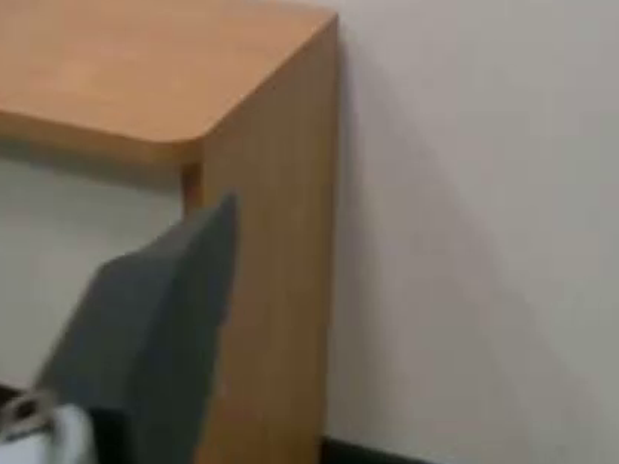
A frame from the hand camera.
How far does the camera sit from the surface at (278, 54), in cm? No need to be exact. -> 59 cm
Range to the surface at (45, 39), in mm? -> 581 mm
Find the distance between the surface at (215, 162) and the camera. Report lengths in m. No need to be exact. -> 0.47 m
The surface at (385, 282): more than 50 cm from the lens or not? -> Yep
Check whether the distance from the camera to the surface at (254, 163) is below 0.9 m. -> Yep
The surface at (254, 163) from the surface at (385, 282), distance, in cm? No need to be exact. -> 31 cm
